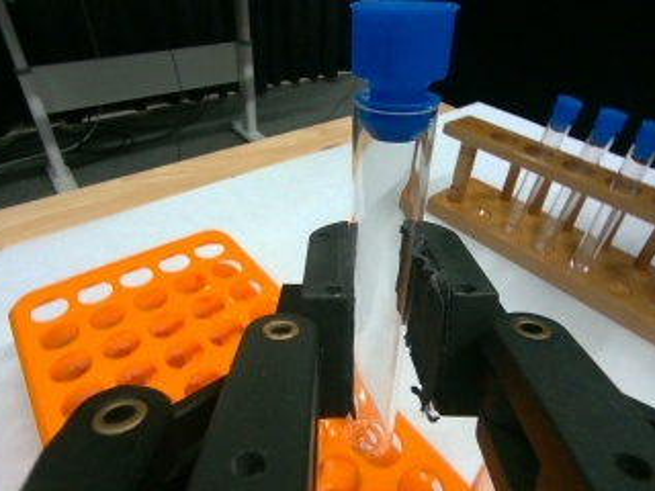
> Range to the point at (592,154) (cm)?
30.0 cm
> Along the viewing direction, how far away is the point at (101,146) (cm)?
185.3 cm
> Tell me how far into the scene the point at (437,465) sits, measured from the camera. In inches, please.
6.8 in
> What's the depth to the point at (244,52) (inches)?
68.0 in
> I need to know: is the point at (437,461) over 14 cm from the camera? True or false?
true
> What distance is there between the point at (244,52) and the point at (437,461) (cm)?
180.1 cm
